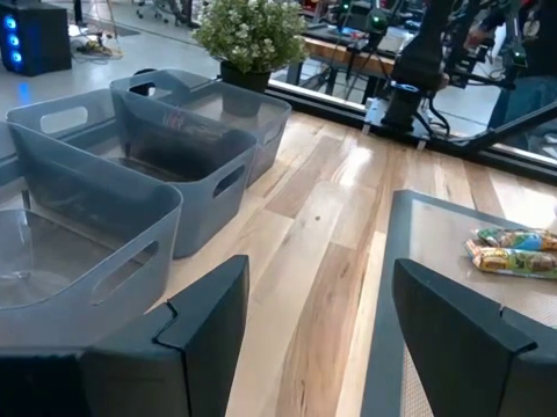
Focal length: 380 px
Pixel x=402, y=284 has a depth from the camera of 3.9in.
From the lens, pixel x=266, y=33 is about 23.0in away.
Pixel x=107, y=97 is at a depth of 17.5in.
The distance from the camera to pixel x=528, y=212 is 21.0in.
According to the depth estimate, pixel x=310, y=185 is 19.3in from the camera.
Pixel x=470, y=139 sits 26.8in from the camera.
